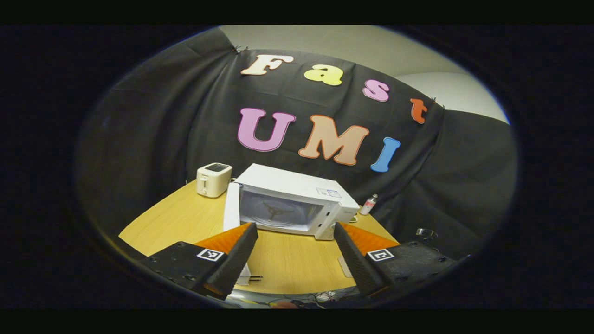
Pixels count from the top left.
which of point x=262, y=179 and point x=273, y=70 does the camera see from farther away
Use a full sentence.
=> Of point x=262, y=179 and point x=273, y=70, the one sitting further away is point x=273, y=70.
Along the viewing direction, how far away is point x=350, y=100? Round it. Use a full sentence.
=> The depth of point x=350, y=100 is 77 cm.
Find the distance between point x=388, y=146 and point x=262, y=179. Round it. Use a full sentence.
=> Point x=388, y=146 and point x=262, y=179 sit about 77 cm from each other.
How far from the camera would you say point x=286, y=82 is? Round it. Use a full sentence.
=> The picture puts point x=286, y=82 at a depth of 70 cm.
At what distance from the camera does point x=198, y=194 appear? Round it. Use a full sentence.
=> From the look of it, point x=198, y=194 is 66 cm from the camera.
